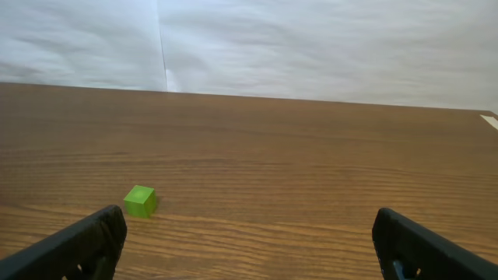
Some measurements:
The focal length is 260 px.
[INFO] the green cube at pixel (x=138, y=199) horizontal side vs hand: Left
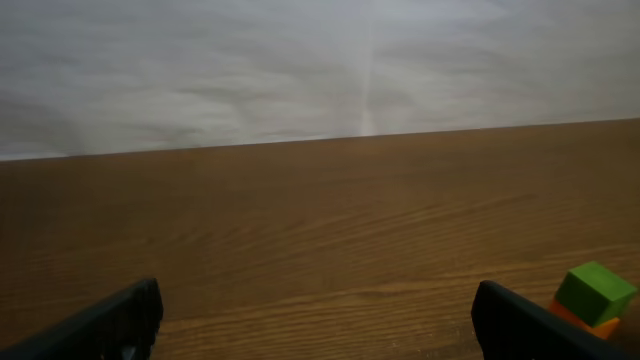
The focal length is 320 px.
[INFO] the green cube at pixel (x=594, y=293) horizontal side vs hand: Right
